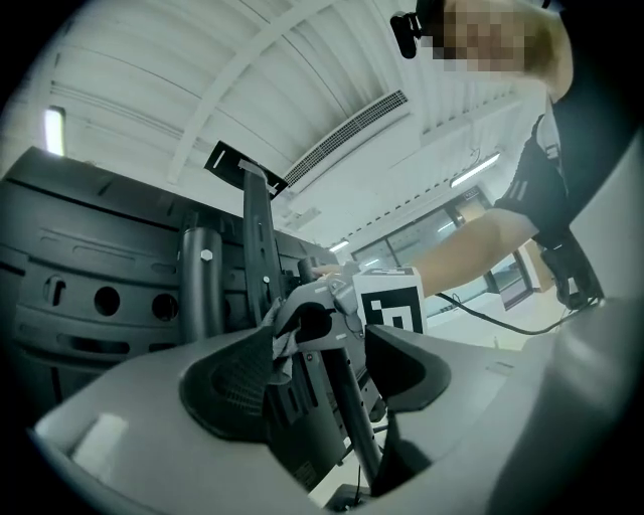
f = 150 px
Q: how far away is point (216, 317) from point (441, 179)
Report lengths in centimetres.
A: Straight line: 387.1 cm.
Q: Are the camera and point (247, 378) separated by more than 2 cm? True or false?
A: True
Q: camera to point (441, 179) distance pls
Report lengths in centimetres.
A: Roughly 248.0 cm from the viewpoint.
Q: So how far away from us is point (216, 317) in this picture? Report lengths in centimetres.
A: About 12.6 cm.
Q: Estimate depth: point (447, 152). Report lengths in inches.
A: Approximately 70.3 in.
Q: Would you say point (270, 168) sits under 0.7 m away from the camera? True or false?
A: False
